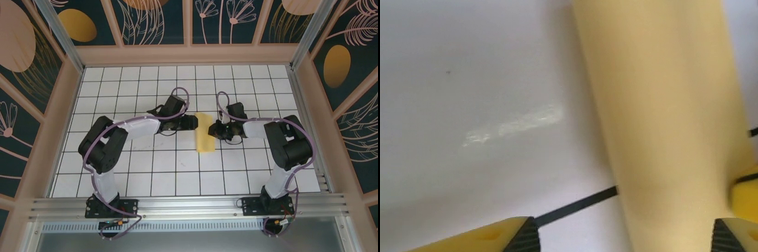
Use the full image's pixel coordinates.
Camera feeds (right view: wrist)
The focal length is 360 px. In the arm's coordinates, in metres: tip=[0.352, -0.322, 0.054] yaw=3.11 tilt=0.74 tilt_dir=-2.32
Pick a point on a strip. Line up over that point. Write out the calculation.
Strip: pixel (659, 92)
Where the gripper would land: (561, 203)
Error right in the image ≈ 0.034 m
Error up in the image ≈ 0.041 m
Image right, in the arm's axes = (cos(yaw), sin(yaw)) = (cos(3.11), sin(3.11)) = (-1.000, 0.032)
Image up, in the arm's axes = (-sin(yaw), cos(yaw)) = (-0.032, -1.000)
Move = error right × image right + error up × image up = 0.034 × (-1.000, 0.032) + 0.041 × (-0.032, -1.000) = (-0.035, -0.040) m
Target = tip + move = (0.352, -0.322) + (-0.035, -0.040) = (0.317, -0.362) m
Distance to move = √((-0.035)² + (-0.040)²) = 0.053 m
Lined up before moving (within 0.02 m)? 0.053 ≥ 0.02, so no
